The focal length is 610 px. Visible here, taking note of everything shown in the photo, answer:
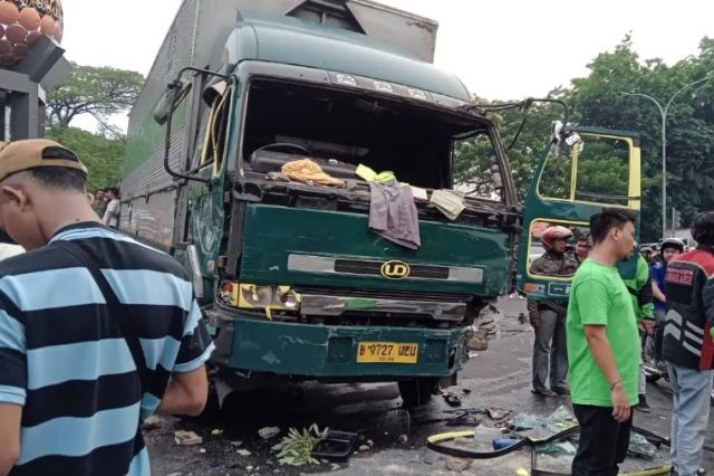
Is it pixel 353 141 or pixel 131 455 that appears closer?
pixel 131 455

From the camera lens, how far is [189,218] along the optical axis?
16.2 feet

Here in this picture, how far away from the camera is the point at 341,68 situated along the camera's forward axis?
459 centimetres

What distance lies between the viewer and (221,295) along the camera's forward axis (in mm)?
4023

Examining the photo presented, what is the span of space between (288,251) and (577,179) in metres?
3.06

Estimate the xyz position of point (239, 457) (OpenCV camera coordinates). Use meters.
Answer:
(-0.78, 1.46, 4.06)

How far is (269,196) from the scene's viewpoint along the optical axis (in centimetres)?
392

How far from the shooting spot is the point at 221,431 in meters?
4.55

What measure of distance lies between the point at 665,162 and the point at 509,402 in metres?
21.6

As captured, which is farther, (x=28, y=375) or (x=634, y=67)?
(x=634, y=67)

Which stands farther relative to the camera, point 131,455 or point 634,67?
point 634,67

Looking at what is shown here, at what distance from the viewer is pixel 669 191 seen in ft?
83.6

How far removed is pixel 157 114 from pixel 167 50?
1802 mm

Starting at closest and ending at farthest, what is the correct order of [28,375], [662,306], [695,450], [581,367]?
[28,375]
[581,367]
[695,450]
[662,306]

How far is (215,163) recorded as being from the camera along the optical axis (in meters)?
4.25

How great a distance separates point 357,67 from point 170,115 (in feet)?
4.73

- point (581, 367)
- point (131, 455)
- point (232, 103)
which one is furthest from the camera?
point (232, 103)

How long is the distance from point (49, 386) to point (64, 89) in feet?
126

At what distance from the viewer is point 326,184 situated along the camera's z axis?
13.5 ft

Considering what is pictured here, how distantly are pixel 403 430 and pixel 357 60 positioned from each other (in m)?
2.90

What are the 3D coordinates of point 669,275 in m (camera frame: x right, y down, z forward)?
(2.01, 0.24, 3.94)

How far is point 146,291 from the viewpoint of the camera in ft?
4.58

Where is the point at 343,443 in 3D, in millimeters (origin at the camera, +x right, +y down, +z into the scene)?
(-97, 1419, 4238)
